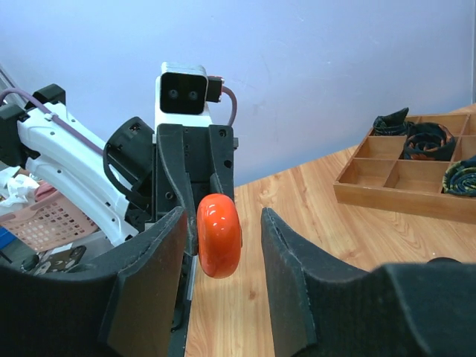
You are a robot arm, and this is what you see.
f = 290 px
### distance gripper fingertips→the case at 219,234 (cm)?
1.1cm

